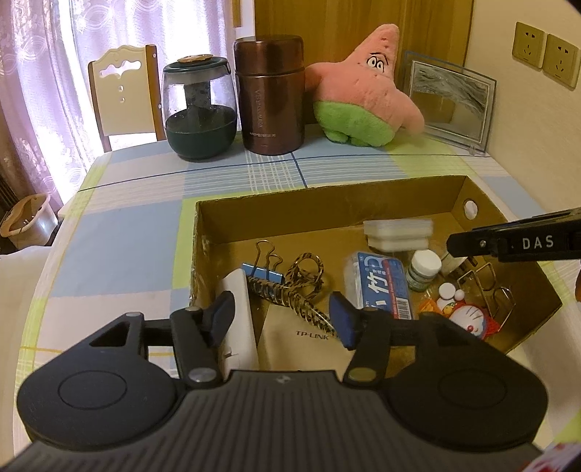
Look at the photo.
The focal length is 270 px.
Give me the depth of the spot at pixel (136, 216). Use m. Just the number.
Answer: 0.332
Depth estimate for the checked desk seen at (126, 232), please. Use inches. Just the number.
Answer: 12.2
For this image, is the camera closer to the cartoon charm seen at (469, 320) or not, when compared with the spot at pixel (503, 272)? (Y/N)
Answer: Y.
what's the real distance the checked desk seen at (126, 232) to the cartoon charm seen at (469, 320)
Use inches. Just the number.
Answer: 15.6
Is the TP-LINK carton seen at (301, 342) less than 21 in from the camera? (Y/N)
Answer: Y.
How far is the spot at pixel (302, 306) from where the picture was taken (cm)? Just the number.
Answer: 22.8
